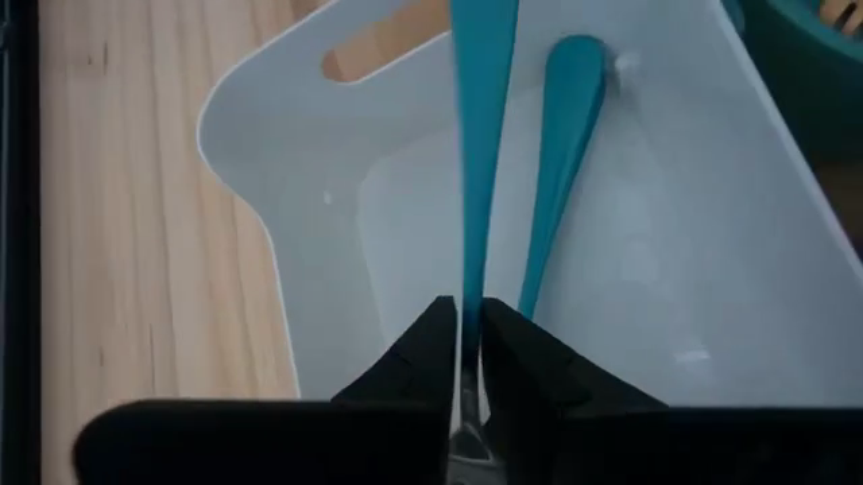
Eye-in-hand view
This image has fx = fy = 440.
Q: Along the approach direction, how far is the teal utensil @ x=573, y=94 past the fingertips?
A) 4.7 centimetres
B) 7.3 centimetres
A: B) 7.3 centimetres
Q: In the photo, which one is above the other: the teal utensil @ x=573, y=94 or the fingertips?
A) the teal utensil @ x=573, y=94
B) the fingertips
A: A) the teal utensil @ x=573, y=94
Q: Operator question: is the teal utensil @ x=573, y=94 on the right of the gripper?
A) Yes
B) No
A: A) Yes
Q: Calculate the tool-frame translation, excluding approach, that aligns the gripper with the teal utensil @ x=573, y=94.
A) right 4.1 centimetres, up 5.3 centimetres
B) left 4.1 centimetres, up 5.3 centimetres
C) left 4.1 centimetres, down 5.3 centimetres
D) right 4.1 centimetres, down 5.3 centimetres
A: A) right 4.1 centimetres, up 5.3 centimetres
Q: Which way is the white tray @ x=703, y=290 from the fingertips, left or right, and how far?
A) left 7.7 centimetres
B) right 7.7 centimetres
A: B) right 7.7 centimetres
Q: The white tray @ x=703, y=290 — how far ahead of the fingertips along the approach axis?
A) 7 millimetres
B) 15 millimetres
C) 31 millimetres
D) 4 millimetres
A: C) 31 millimetres
